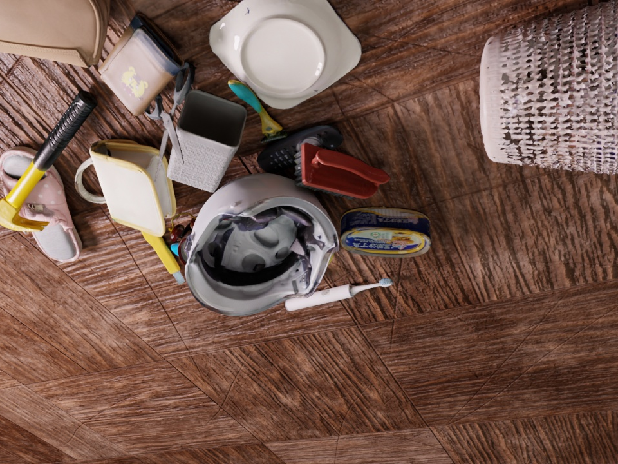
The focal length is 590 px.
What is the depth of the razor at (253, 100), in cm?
82.9
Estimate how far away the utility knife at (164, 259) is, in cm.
112.5
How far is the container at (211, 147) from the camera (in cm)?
86.2
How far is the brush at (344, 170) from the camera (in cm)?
86.9
